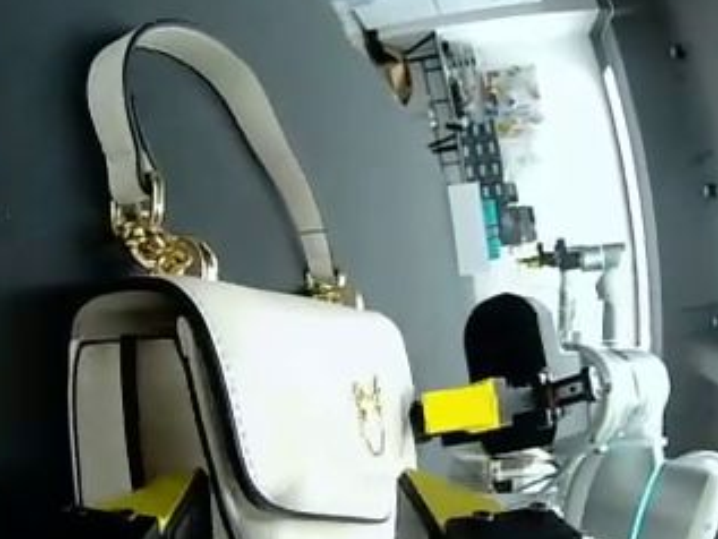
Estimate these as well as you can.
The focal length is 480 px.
From this vantage point, how far off is the bag near (x=302, y=519)?
(A) 0.26 meters
(B) 0.12 meters
(C) 0.56 meters
=> (B)
Say whether the surface at (x=528, y=440) sits closer to the lens than the surface at (x=492, y=7) does.
(A) Yes
(B) No
=> (A)
I'd like the distance from the camera to the surface at (x=112, y=390).
(A) 0.07 meters
(B) 0.04 meters
(C) 0.11 meters
(D) 0.16 meters
=> (C)
distance camera the surface at (x=544, y=62)
(A) 5.53 meters
(B) 3.04 meters
=> (A)
The surface at (x=155, y=365) — depth?
(A) 0.58 meters
(B) 0.11 meters
(C) 0.19 meters
(D) 0.33 meters
=> (B)
Depth estimate for the surface at (x=567, y=155), please.
(A) 5.59 meters
(B) 3.60 meters
(C) 8.68 meters
=> (A)
Along the viewing direction, how far away is the surface at (x=599, y=157)?
(A) 3.92 meters
(B) 5.49 meters
(C) 2.80 meters
=> (B)
What's the straight distance from the surface at (x=528, y=440) over to the bag near (x=302, y=519)?
(A) 0.23 meters
(B) 0.15 meters
=> (A)
